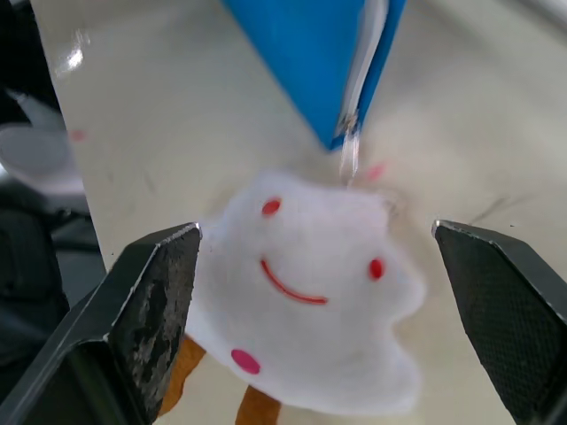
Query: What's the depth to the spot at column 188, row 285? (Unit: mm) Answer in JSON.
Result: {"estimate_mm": 90}
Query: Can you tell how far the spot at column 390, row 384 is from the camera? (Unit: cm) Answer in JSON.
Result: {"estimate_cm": 11}
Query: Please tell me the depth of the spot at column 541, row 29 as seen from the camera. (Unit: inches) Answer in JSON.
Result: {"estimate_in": 7}
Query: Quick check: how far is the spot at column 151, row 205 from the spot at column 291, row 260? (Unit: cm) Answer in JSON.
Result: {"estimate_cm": 8}
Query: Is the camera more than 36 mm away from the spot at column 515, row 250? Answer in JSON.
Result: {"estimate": true}
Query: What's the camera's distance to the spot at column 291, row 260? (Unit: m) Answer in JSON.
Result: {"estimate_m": 0.13}
